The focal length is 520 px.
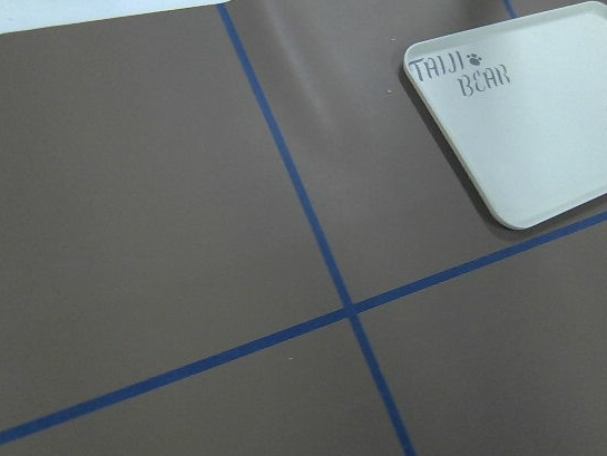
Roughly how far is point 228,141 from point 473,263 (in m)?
0.291

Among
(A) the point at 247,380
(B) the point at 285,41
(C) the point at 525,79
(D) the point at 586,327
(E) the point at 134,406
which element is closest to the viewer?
(E) the point at 134,406

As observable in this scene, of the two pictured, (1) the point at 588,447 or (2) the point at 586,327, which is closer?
(1) the point at 588,447

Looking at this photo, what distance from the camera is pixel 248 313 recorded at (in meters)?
0.477

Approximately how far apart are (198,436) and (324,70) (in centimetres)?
41.8

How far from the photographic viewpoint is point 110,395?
1.394 ft

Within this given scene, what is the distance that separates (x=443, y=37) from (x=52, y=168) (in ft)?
1.591

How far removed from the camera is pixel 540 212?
0.595 metres

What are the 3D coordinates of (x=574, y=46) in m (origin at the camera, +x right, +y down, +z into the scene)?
(0.377, -0.253, 0.725)

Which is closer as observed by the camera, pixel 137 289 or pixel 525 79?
pixel 137 289

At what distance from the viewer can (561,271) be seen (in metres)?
0.572

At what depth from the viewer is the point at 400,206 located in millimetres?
560

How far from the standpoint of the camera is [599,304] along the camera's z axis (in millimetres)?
565

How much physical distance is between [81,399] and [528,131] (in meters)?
0.573

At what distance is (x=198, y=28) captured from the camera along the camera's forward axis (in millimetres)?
598

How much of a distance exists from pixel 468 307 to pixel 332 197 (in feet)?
0.591

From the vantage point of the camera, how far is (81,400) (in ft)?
1.375

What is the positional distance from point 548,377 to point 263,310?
0.297m

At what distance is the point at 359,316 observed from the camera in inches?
19.68

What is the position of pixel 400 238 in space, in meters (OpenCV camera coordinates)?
(0.102, 0.011, 0.545)

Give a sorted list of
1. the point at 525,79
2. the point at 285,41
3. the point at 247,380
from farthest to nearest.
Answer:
the point at 525,79, the point at 285,41, the point at 247,380

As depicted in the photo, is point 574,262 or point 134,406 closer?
point 134,406

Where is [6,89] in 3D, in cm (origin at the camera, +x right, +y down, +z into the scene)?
(-29.3, -13.6, 51.6)
